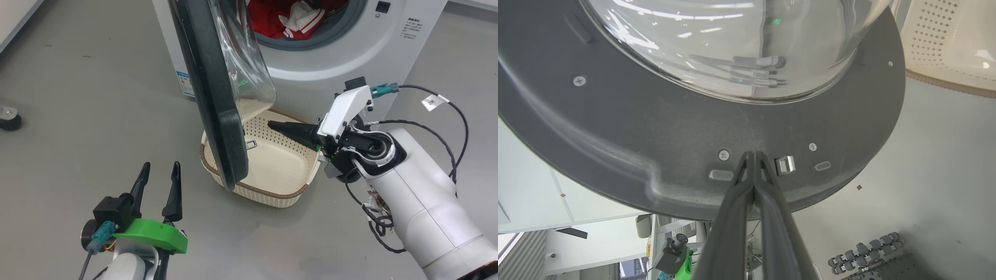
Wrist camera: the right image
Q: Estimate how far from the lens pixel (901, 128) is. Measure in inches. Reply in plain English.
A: Maybe 19 inches.
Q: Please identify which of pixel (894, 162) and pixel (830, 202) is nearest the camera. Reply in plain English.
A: Looks like pixel (894, 162).
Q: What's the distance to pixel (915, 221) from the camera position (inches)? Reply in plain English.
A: I'd estimate 17 inches.
